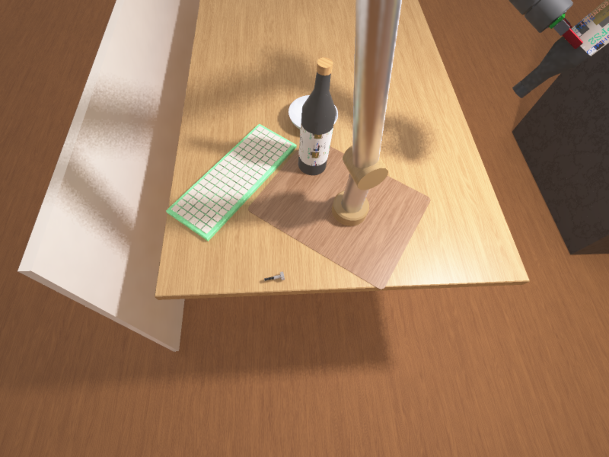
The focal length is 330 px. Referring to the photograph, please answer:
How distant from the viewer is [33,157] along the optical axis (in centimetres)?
165.7

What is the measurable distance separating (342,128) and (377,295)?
769mm

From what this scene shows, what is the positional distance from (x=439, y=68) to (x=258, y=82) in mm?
616

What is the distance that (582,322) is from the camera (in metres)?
1.43

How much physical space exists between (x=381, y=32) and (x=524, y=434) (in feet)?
4.82

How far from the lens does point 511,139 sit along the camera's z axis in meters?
1.92

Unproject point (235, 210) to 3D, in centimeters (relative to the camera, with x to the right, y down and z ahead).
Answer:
(-16.7, -4.3, 80.5)

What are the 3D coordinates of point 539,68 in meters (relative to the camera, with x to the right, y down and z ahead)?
(0.451, -0.307, 0.637)

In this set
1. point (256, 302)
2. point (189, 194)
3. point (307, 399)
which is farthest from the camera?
point (256, 302)

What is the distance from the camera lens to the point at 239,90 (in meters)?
1.02

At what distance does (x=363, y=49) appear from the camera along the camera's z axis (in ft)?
1.36

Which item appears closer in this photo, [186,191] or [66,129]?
[186,191]

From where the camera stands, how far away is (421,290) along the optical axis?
4.759 feet

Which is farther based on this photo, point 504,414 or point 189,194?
point 504,414

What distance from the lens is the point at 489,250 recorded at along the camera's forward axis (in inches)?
31.75

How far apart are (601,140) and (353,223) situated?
53.22 inches

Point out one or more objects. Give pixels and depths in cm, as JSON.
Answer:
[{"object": "bottle", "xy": [566, 53], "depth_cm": 59.1}, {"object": "keyboard", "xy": [231, 182], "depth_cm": 83.3}]

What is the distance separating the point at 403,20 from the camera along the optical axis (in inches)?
49.26
